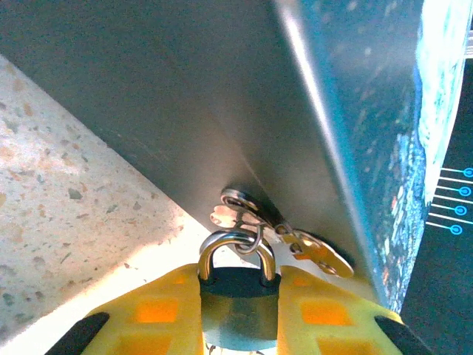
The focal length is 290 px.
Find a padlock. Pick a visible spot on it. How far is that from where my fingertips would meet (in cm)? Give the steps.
Where the fingertips would meet: at (240, 282), depth ≈ 9.3 cm
Padlock: at (239, 296), depth ≈ 7.2 cm
Forward = object depth - fingertip depth = 7.2 - 9.3 = -2.1 cm
Right of the fingertips ≈ -0.1 cm
Down from the fingertips ≈ -0.4 cm
Total distance = sqrt(forward^2 + right^2 + down^2) = sqrt((-2.1)^2 + (-0.1)^2 + (-0.4)^2) = 2.1 cm
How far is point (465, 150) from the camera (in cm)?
54.7
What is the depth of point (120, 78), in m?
0.05
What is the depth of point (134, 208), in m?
0.10
